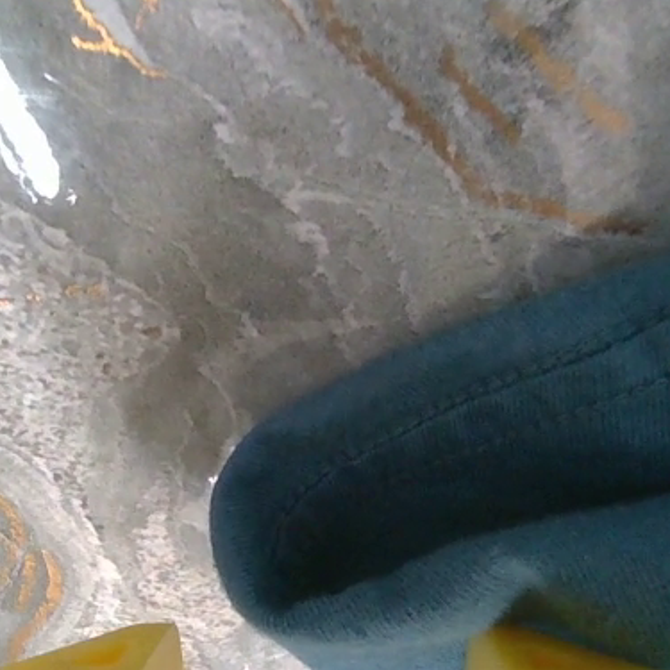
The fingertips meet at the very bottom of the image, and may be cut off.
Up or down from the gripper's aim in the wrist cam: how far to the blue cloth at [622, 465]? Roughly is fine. Up by 3 centimeters
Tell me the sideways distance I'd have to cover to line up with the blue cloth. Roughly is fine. Right by 4 centimeters
